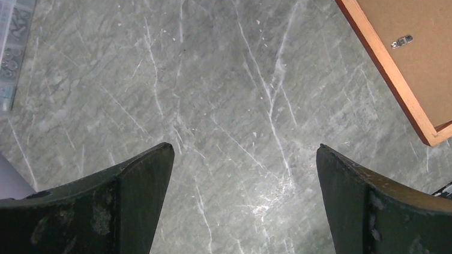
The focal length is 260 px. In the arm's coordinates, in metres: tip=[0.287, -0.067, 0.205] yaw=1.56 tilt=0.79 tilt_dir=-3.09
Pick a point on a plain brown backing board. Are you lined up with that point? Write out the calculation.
Plain brown backing board: at (446, 8)
Going straight down, the gripper lands at: (258, 116)
Error right in the image: about 0.224 m
Error up in the image: about 0.135 m
Image right, in the arm's axes = (cos(yaw), sin(yaw)) = (cos(1.56), sin(1.56)) = (0.011, 1.000)
Image up, in the arm's axes = (-sin(yaw), cos(yaw)) = (-1.000, 0.011)
Move = error right * image right + error up * image up = 0.224 * (0.011, 1.000) + 0.135 * (-1.000, 0.011) = (-0.133, 0.225) m
Target = tip + move = (0.287, -0.067) + (-0.133, 0.225) = (0.154, 0.158) m
Distance to move = sqrt((-0.133)^2 + 0.225^2) = 0.261 m
Lined up (within 0.02 m)? 0.261 >= 0.02, so no
